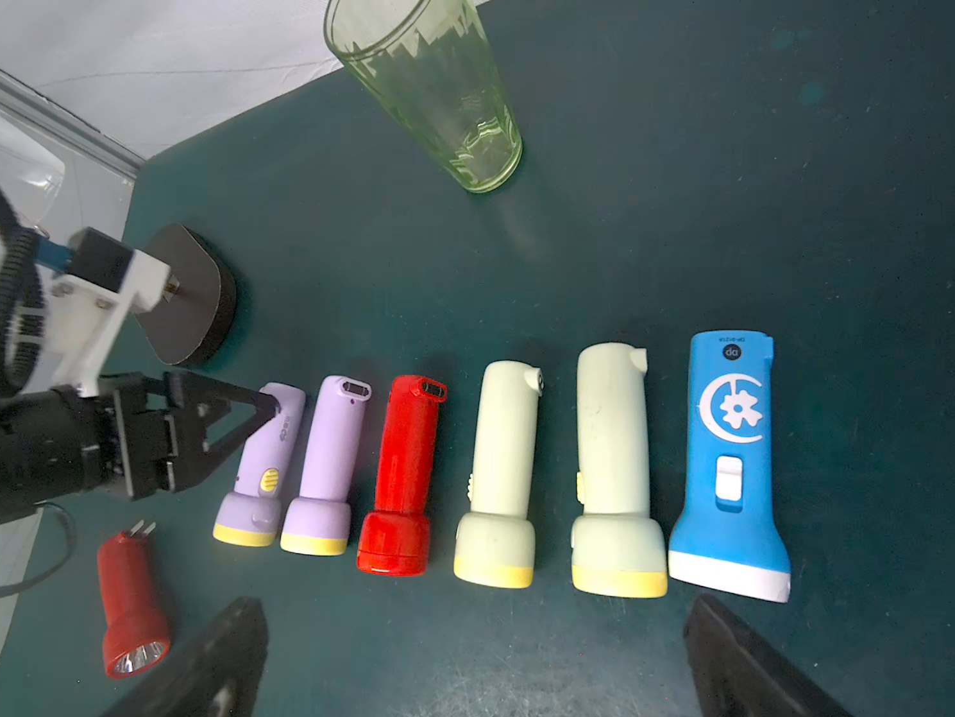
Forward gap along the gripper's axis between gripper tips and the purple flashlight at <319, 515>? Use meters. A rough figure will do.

0.17

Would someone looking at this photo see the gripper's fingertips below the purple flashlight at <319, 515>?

yes

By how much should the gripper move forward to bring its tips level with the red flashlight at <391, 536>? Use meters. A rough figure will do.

0.14

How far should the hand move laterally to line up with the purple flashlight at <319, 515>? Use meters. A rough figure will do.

left: 0.11

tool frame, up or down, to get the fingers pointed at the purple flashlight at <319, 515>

down

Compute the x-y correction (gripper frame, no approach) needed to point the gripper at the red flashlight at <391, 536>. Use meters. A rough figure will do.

left: 0.05 / down: 0.12

